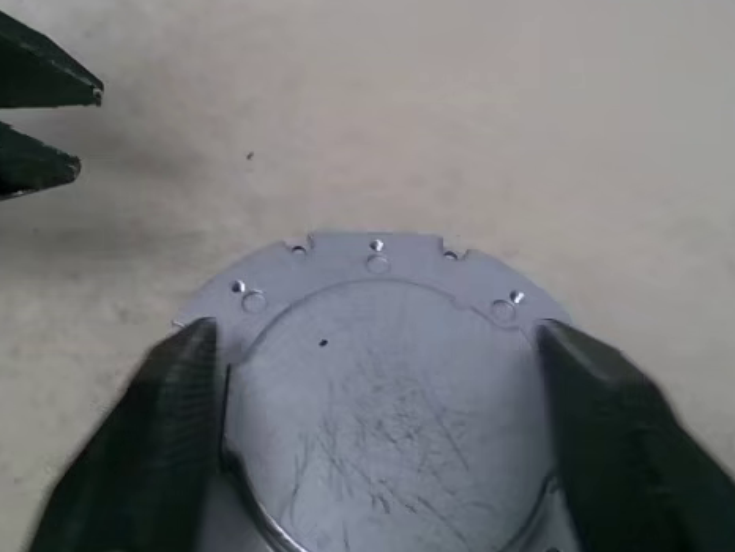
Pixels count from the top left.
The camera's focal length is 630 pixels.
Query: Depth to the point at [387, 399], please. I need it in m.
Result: 0.101
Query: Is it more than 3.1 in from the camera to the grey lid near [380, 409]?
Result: yes
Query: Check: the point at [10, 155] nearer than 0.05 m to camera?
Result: no
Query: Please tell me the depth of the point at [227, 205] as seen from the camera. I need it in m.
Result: 0.148
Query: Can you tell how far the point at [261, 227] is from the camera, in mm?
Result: 145
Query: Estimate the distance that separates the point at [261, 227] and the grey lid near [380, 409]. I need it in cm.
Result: 6.1
